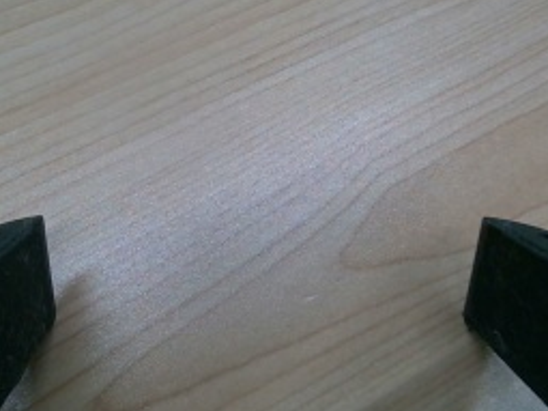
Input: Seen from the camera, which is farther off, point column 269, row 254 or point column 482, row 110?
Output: Point column 482, row 110.
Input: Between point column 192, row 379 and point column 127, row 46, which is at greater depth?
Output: Point column 127, row 46.
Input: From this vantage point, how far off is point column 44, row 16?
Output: Approx. 13.5 cm.
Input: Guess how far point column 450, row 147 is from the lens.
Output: Approx. 12.8 cm.
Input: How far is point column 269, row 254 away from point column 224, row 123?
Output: Approx. 3.8 cm.
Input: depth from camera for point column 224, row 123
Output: Approx. 12.3 cm.
